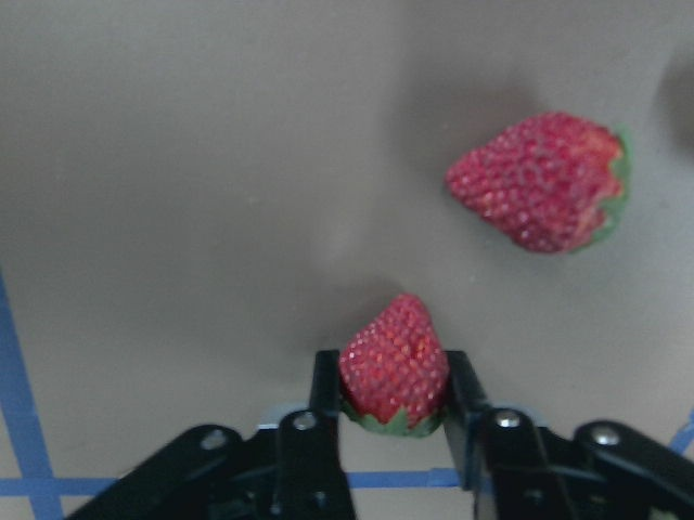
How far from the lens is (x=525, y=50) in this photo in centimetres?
11.4

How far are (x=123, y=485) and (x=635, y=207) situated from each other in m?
0.140

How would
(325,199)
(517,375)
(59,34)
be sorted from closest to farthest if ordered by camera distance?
(59,34) → (325,199) → (517,375)

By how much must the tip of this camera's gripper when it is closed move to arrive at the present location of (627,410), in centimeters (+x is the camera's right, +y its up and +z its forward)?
(8.8, -1.7, 2.7)

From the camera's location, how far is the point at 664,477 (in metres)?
0.091

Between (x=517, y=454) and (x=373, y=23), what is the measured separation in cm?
9.2

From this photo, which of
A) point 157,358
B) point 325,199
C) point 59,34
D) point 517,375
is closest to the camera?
point 59,34

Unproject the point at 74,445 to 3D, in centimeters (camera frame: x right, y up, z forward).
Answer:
(-9.0, -6.0, 16.2)

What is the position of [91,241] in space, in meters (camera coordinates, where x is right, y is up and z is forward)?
(-0.065, 0.004, 0.125)

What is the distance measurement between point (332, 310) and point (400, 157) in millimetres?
48

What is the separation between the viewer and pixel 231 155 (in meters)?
0.118

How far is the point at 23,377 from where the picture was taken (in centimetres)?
14.5

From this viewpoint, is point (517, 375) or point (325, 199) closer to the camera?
point (325, 199)

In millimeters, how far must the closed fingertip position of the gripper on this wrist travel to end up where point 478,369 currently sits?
29

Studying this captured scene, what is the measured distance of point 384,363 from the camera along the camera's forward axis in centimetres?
13.0

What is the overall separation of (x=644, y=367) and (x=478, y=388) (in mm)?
82

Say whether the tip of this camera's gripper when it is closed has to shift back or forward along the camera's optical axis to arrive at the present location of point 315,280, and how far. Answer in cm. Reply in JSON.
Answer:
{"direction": "back", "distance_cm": 2.0}

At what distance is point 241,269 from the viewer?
135 mm

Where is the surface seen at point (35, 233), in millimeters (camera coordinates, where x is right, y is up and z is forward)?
(-78, 6, 123)

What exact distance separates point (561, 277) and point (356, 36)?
9.1 cm

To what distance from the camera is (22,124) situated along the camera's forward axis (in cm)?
10.9

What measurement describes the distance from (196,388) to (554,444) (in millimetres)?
102

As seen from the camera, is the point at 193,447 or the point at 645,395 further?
the point at 645,395

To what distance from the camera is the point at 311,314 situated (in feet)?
0.477

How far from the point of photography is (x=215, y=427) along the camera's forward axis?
0.111 meters

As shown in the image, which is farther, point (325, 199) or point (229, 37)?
point (325, 199)

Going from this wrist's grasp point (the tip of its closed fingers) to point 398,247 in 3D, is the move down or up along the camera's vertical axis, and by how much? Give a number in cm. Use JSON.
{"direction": "up", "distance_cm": 4.2}
